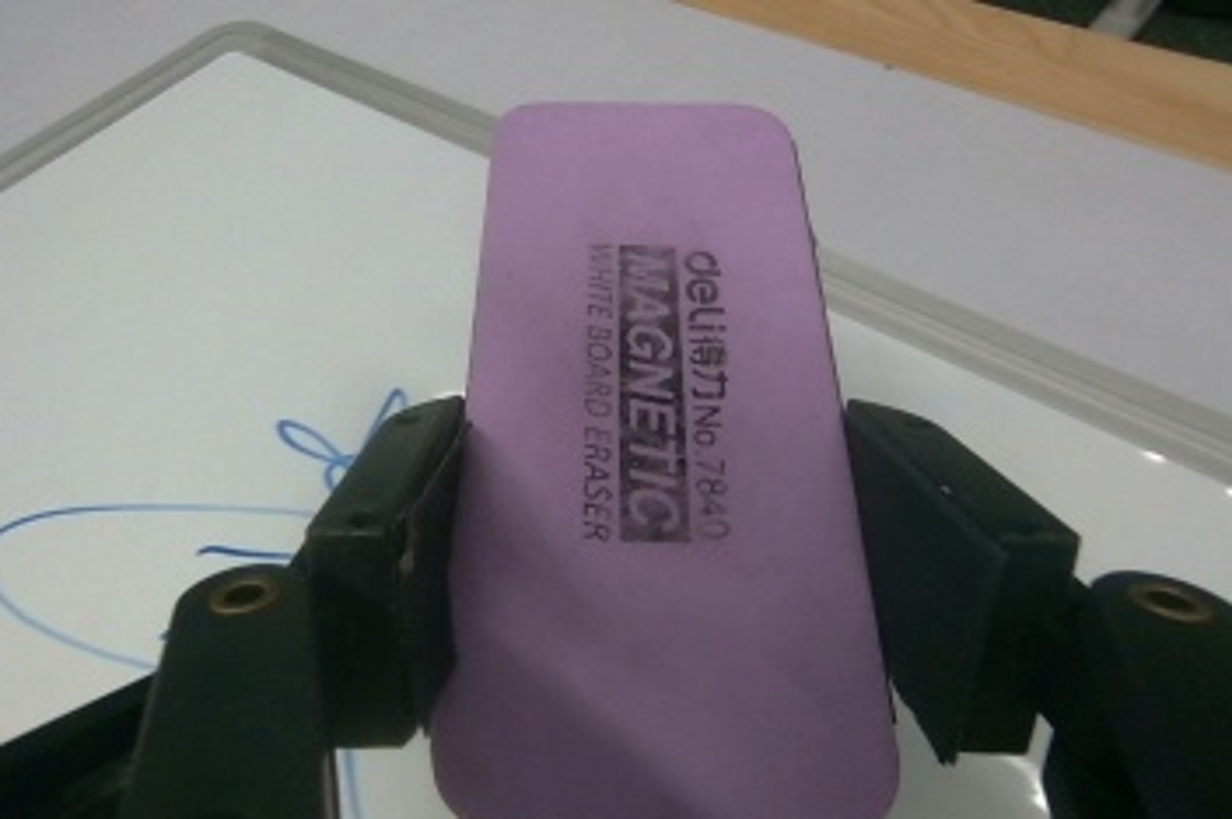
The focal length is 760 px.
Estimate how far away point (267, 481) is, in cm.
18.7
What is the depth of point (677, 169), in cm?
12.0
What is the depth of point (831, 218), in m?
0.234
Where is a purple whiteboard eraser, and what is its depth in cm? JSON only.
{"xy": [666, 708], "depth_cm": 8.1}
